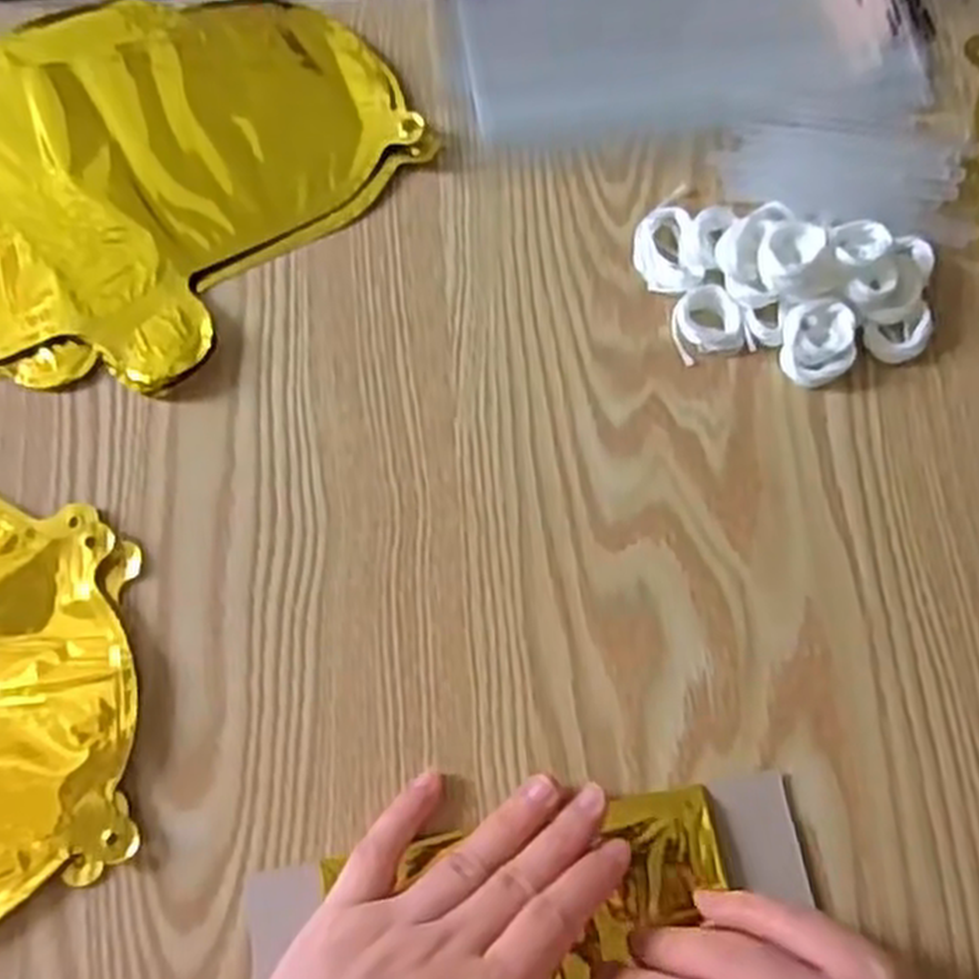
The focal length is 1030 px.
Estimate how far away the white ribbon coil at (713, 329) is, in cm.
41.7
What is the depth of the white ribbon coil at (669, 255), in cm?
42.6
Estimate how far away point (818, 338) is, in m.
0.403
